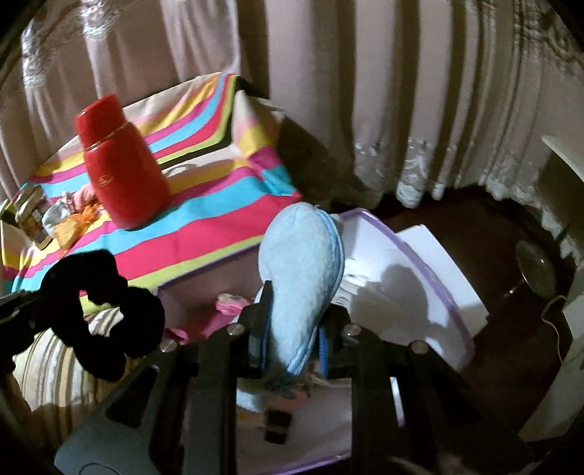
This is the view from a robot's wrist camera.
Range to the spot at (119, 180) (mm)? Tell me briefly.

Estimated at 260 millimetres.

Report the depth value at the spot at (253, 186). Answer in mm. Tell me briefly.

Roughly 355 millimetres from the viewpoint.

What's the depth of the spot at (273, 163) in this frame (mm)? Tell me briefly.

Roughly 382 millimetres from the viewpoint.

Which is nearer to us in this shot, the spot at (372, 68) or the spot at (396, 302)? Tell me briefly.

The spot at (396, 302), by the look of it.

Which is further off, the spot at (228, 280) or the spot at (227, 105)? Answer in a sentence.

The spot at (227, 105) is the more distant one.

How far is the spot at (253, 186) located from the spot at (396, 302) (mm)? Tell me briefly.

~281 millimetres

what is distance between the spot at (228, 280) and the spot at (119, 180)
Answer in mm. Tell me briefly.

Roughly 228 millimetres in a straight line.

Let me check the distance from the spot at (273, 163) to the spot at (372, 68). Answer in mm. Tell me briefly.

Roughly 497 millimetres.

